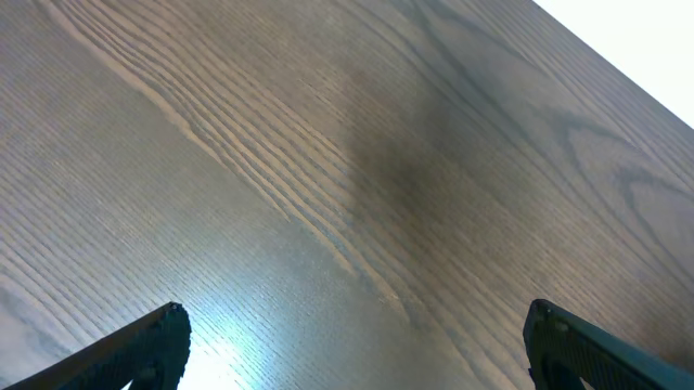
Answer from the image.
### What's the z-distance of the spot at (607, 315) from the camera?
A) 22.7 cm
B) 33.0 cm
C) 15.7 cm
B

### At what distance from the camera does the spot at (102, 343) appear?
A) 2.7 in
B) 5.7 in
A

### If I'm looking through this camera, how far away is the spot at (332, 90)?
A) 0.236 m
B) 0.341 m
B

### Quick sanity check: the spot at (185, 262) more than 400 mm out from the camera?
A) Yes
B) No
B

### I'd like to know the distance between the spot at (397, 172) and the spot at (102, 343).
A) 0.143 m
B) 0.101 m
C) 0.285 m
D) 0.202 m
C

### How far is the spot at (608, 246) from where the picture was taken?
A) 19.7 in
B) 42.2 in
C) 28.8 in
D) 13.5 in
D

